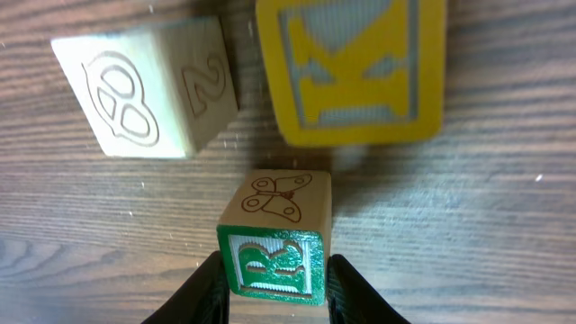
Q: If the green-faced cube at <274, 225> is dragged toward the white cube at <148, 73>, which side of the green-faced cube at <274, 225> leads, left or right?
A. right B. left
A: B. left
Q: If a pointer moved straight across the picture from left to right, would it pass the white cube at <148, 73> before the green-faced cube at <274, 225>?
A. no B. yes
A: B. yes
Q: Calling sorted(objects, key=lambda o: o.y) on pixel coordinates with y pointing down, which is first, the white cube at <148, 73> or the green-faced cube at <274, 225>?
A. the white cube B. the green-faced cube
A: A. the white cube
